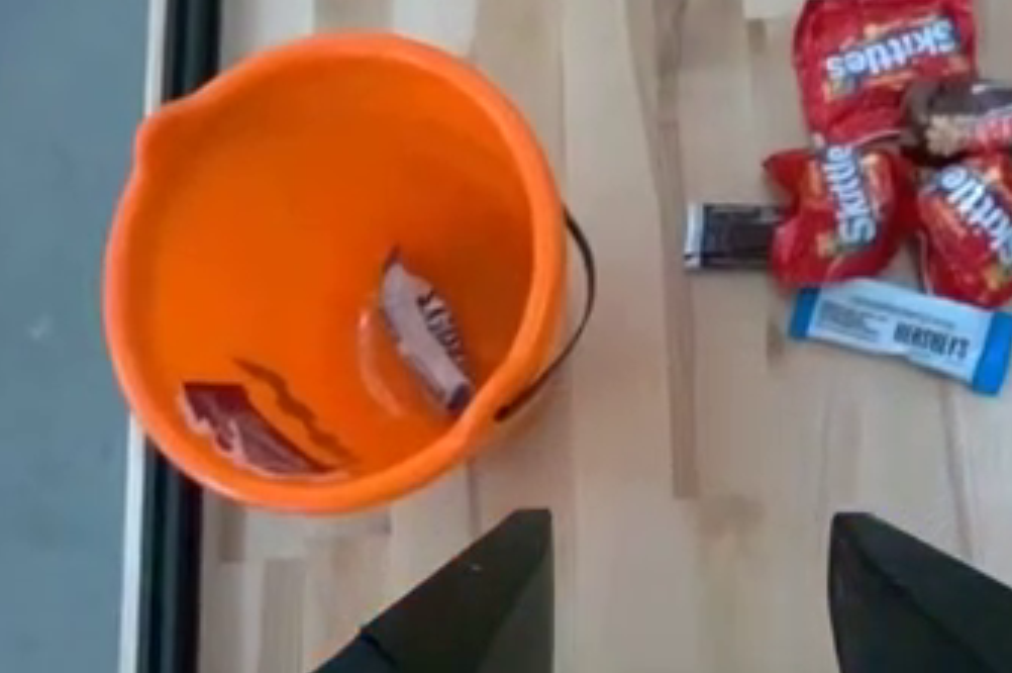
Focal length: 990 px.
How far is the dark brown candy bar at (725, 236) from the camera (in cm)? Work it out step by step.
True span: about 3.8 cm
Edges: (686, 236), (771, 236)
Apparent span = 771 - 686 = 85 px
Depth = focal length * true span / apparent span = 990 * 3.8 / 85 = 44.3 cm
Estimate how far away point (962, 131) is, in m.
0.415
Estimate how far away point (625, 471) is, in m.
0.439
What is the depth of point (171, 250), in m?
0.366
